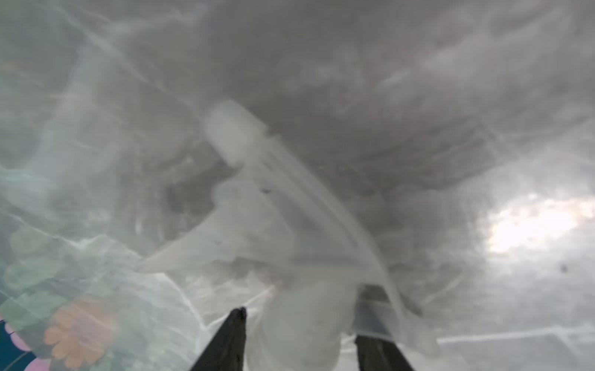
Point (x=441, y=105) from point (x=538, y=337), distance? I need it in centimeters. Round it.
7 centimeters
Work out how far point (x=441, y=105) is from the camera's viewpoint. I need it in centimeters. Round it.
6 centimeters
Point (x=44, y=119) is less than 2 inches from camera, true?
No
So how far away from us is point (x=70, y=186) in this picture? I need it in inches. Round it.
6 inches
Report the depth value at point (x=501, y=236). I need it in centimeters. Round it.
7 centimeters
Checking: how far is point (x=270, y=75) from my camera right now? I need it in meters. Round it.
0.07 meters
